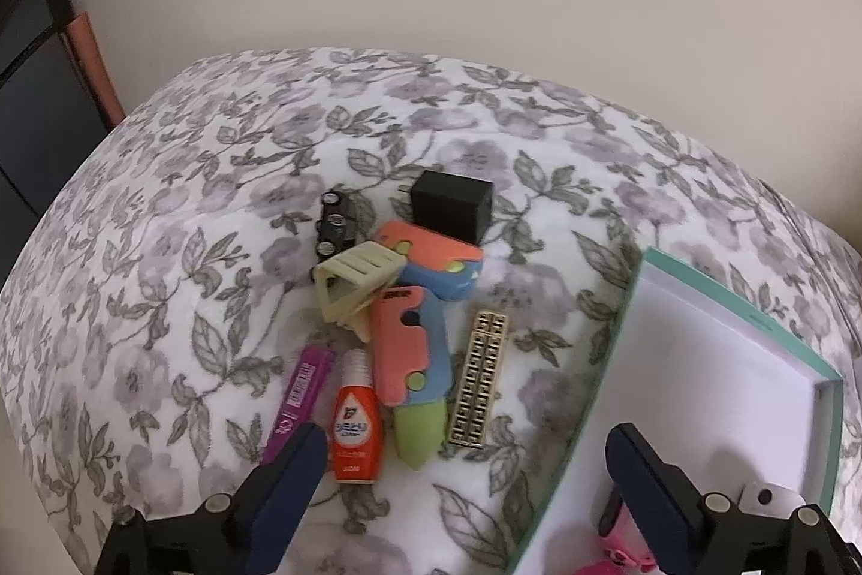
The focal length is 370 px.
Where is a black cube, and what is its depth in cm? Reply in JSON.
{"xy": [454, 207], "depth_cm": 22.7}
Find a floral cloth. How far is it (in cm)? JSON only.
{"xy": [157, 312], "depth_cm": 22.5}
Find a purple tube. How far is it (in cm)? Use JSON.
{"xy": [314, 364], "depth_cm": 20.6}
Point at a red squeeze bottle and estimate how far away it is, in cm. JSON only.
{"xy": [357, 423], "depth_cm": 18.4}
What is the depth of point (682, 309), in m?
0.237
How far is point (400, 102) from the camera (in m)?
0.336
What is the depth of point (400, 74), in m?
0.364
